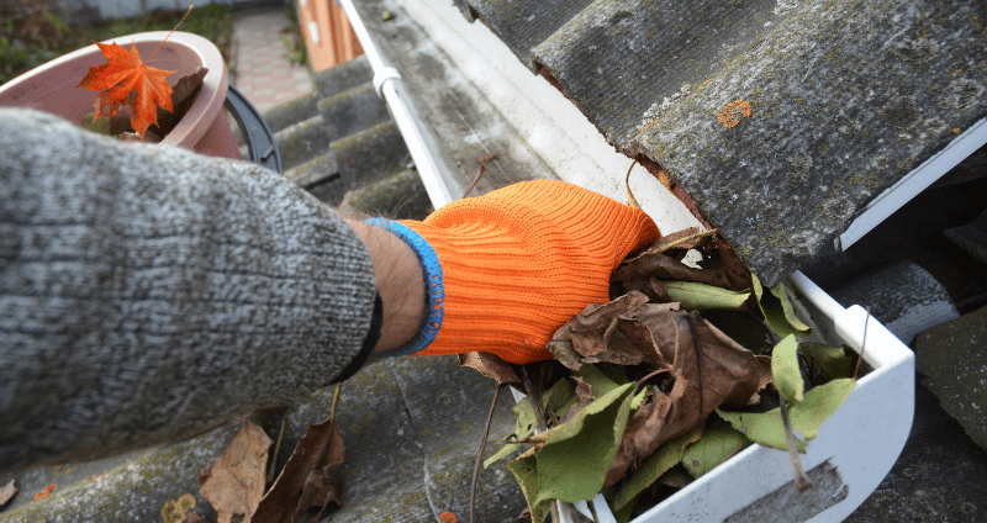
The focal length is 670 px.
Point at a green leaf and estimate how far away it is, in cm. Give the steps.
Position in the image: (796, 413)
Endpoints: (743, 433), (853, 389)
Apparent size = sqrt((853 - 743)^2 + (433 - 389)^2) = 118 px
Real size ≈ 6.1 cm
Distance from the camera = focal length * real size / apparent size = 670 * 6.1 / 118 = 34.6 cm
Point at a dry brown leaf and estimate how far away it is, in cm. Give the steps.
Position in the image: (692, 386)
Endpoints: (608, 485), (722, 333)
Apparent size = sqrt((722 - 608)^2 + (485 - 333)^2) = 190 px
Real size ≈ 10.3 cm
Distance from the camera = focal length * real size / apparent size = 670 * 10.3 / 190 = 36.3 cm
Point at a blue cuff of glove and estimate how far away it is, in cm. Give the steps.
Position in the image: (428, 281)
Endpoints: (411, 230), (425, 347)
Apparent size = sqrt((425 - 411)^2 + (347 - 230)^2) = 118 px
Real size ≈ 7.1 cm
Distance from the camera = focal length * real size / apparent size = 670 * 7.1 / 118 = 40.3 cm
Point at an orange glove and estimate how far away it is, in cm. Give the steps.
Position in the image: (517, 267)
Endpoints: (396, 350), (643, 212)
Apparent size = sqrt((643 - 396)^2 + (350 - 212)^2) = 283 px
Real size ≈ 18.7 cm
Distance from the camera = focal length * real size / apparent size = 670 * 18.7 / 283 = 44.3 cm
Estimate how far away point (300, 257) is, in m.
0.323
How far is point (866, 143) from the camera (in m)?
0.389
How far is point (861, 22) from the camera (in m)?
0.411
